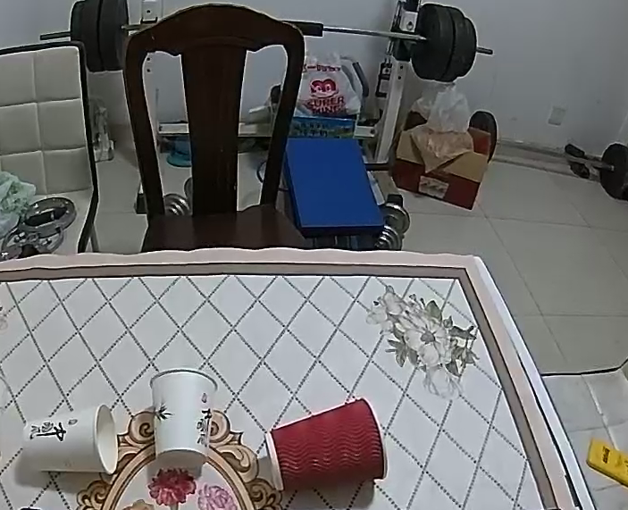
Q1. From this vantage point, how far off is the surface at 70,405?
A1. 57.9 centimetres

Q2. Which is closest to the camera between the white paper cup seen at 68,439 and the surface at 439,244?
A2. the white paper cup seen at 68,439

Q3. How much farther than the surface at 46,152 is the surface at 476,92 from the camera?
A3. 122.0 centimetres

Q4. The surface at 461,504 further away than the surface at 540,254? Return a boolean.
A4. false

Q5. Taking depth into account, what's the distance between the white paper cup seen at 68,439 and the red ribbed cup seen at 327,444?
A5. 25.8 centimetres

